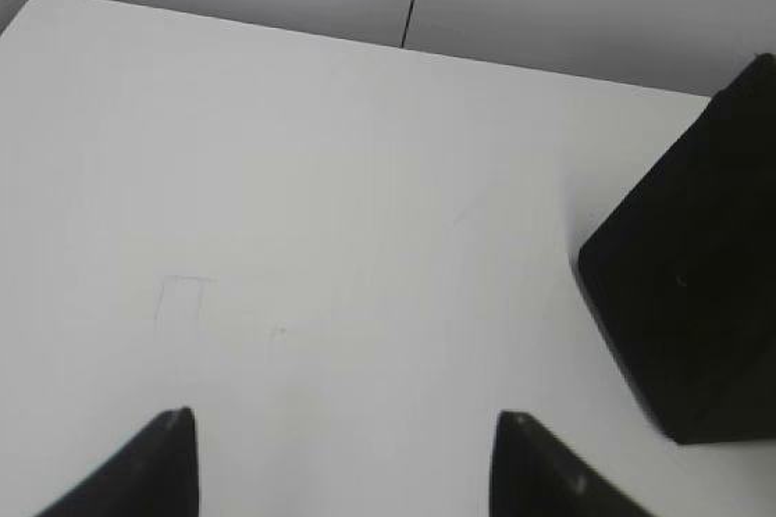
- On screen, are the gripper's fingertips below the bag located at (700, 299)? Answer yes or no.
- Yes
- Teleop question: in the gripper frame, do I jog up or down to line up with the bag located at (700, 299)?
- Down
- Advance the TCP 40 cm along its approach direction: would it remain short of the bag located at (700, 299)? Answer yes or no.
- No
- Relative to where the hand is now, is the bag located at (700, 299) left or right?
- Right
